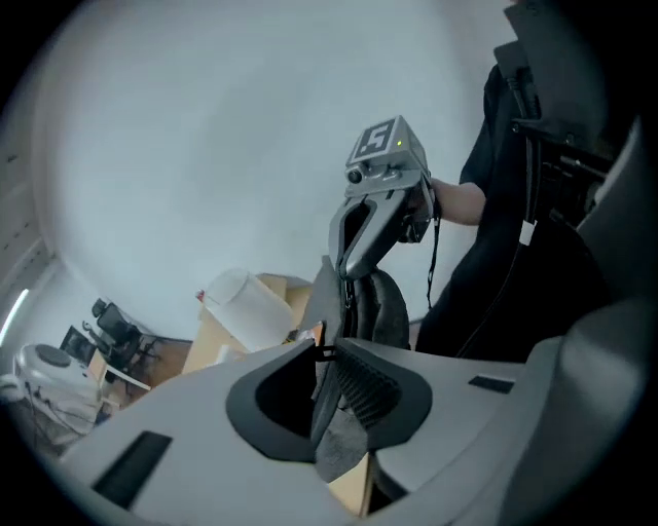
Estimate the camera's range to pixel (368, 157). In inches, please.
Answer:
6.6
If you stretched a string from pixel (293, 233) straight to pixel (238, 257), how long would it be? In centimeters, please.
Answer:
29.2
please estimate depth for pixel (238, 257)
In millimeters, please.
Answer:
638
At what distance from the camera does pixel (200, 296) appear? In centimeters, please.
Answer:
76.2
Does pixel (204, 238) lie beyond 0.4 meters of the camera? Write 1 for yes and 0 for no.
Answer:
1
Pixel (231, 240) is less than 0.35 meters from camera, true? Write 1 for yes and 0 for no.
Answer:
0
